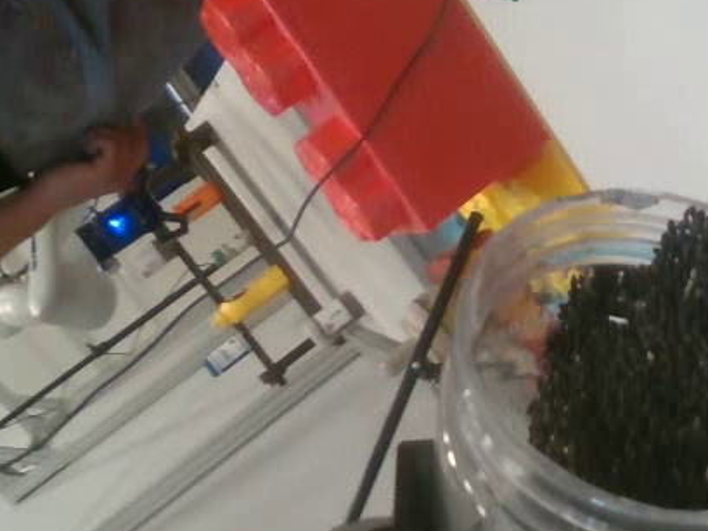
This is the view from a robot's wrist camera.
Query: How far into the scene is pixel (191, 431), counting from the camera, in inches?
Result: 137.3 in
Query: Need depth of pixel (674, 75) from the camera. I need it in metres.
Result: 0.536 m
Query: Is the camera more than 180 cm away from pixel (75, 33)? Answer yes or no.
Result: no
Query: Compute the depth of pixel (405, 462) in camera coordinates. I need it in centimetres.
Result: 16.5 cm
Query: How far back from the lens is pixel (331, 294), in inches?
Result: 97.2 in
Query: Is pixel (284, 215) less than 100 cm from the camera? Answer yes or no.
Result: no
